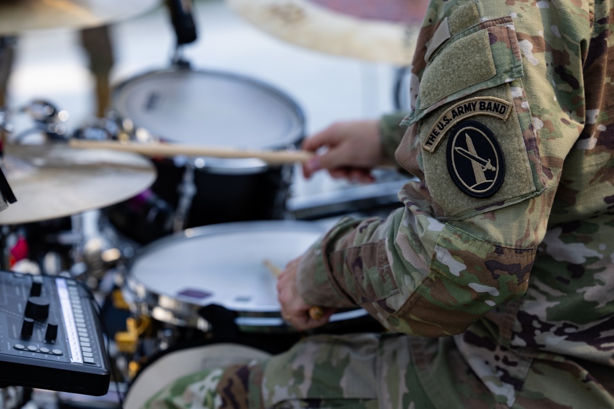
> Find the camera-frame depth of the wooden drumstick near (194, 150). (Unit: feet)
Its depth is about 4.6 ft.
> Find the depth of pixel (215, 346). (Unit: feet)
Its depth is about 4.0 ft.
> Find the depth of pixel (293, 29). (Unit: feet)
Its depth is about 5.4 ft.
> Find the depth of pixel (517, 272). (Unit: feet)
Its depth is about 3.1 ft.
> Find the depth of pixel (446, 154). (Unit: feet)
Its depth is about 3.2 ft.
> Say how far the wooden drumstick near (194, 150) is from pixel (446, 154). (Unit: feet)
That's roughly 1.7 ft.
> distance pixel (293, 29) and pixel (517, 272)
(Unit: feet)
The distance is about 2.6 ft.
